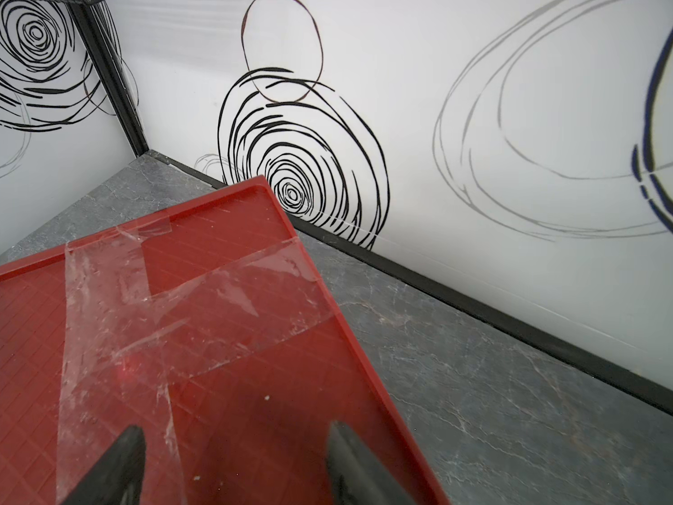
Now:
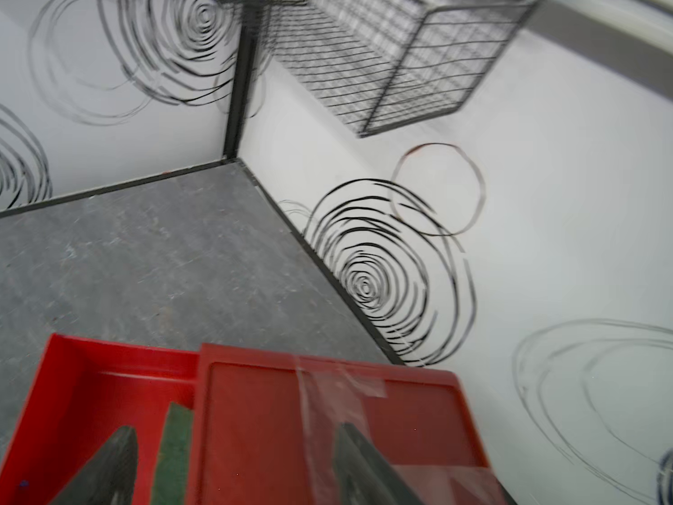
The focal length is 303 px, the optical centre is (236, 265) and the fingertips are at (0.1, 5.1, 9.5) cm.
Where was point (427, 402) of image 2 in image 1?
[227, 217]
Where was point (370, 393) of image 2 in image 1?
[151, 236]
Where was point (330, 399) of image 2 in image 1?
[103, 262]
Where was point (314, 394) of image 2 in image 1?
[84, 265]
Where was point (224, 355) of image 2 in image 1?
out of view
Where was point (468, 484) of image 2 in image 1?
[265, 262]
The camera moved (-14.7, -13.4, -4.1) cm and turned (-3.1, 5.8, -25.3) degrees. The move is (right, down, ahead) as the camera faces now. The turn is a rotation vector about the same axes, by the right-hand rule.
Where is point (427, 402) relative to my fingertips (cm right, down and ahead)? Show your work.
Same point in image 1: (227, 217)
Lens distortion: small
Corrected for the turn = (227, 217) rotated by (3.1, -5.8, 25.3) degrees = (222, 194)
Parallax in y = 194 - 402 = -208 px
Pixels from centre = 194 - 265 = -71 px
Depth = (focal length * move down - pixels from centre * move ahead) / parallax = (303 * (-13.4) - (-71) * (-4.1)) / (-208) = (-4060.2 - 291.1) / (-208) = -4351.3 / (-208) = 20.9 cm
Right of the camera ≈ 13.2 cm
Down from the camera ≈ 8.8 cm
From the fingertips = (right, down, depth) - fingertips = (13.2, 8.8, 20.9) - (0.1, 5.1, 9.5) = (13.1, 3.7, 11.4) cm
Between the fingers? no
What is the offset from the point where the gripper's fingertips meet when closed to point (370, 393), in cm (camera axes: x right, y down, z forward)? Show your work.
Same point in image 1: (151, 236)
Lens distortion: small
Corrected for the turn = (151, 236) rotated by (3.1, -5.8, 25.3) degrees = (142, 177)
Parallax in x = 142 - 370 = -228 px
Pixels from centre = 142 - 236 = -94 px
Depth = (focal length * move right - pixels from centre * move ahead) / parallax = (303 * (-14.7) - (-94) * (-4.1)) / (-228) = (-4454.1 - 385.4) / (-228) = -4839.5 / (-228) = 21.2 cm
Right of the camera ≈ 9.4 cm
Down from the camera ≈ 8.4 cm
From the fingertips = (right, down, depth) - fingertips = (9.4, 8.4, 21.2) - (0.1, 5.1, 9.5) = (9.3, 3.3, 11.7) cm
Between the fingers? no
